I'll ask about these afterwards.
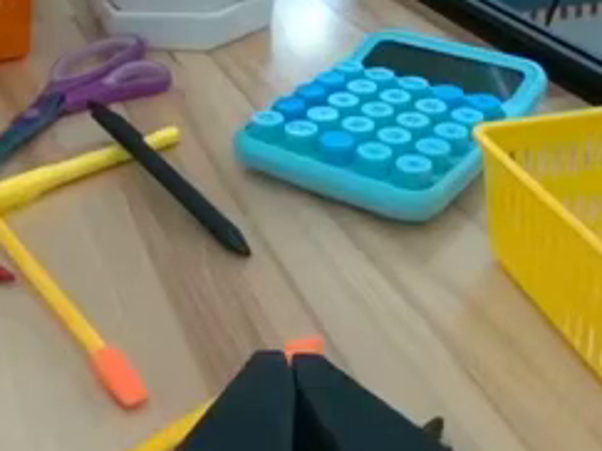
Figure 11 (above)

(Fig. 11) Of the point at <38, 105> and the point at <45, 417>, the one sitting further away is the point at <38, 105>.
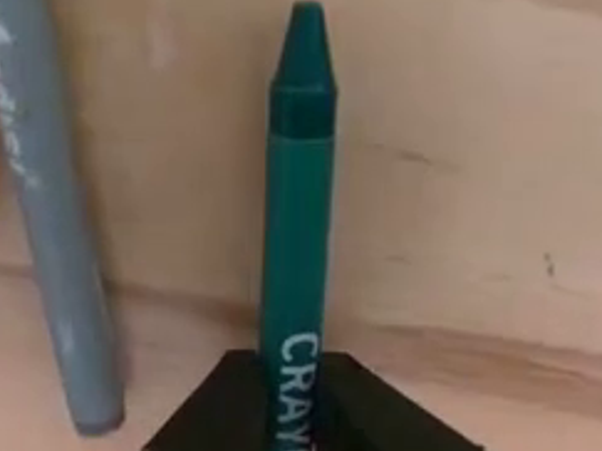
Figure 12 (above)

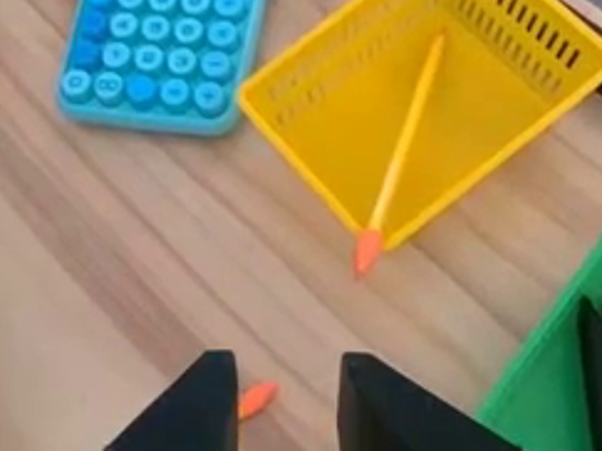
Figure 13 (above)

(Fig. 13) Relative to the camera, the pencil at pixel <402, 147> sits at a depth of 41.3 centimeters.
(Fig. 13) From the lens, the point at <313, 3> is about 48.8 centimeters away.
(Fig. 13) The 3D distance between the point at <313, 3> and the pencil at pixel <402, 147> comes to 12.7 centimeters.
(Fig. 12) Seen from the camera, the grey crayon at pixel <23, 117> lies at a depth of 9.1 centimeters.
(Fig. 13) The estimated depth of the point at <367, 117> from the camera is 45.7 centimeters.
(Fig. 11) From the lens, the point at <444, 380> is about 29.0 centimeters away.
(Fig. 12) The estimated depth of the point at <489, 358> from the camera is 11.3 centimeters.
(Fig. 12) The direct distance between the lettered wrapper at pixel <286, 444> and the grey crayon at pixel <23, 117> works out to 5.3 centimeters.
